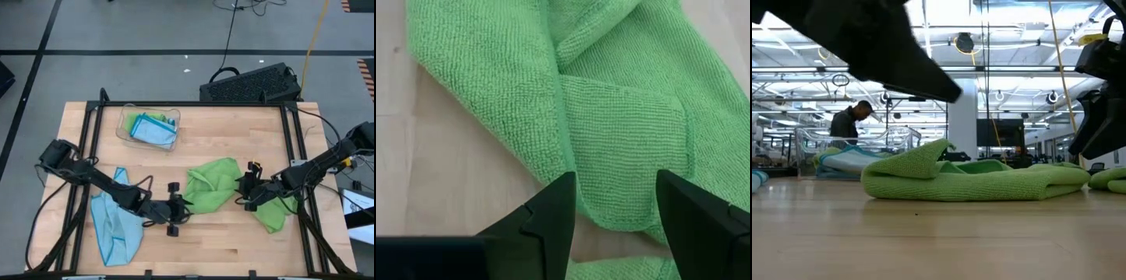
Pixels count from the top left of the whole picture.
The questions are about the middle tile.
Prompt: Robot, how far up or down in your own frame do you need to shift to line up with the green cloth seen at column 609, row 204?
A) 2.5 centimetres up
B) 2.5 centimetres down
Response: B) 2.5 centimetres down

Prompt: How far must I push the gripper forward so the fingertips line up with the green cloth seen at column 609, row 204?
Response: 1.9 centimetres

